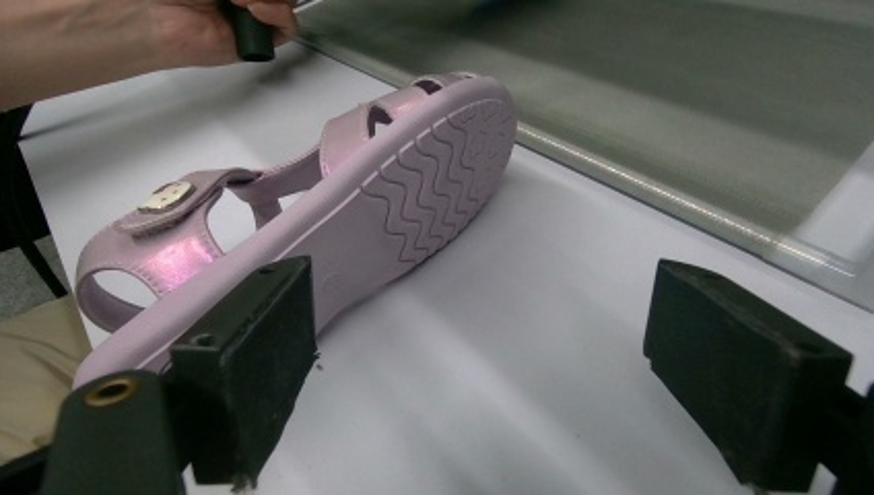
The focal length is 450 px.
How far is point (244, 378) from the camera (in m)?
0.067
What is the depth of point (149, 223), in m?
0.136
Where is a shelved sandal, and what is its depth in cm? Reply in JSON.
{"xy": [398, 184], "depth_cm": 14.6}
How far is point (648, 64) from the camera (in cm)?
25.9
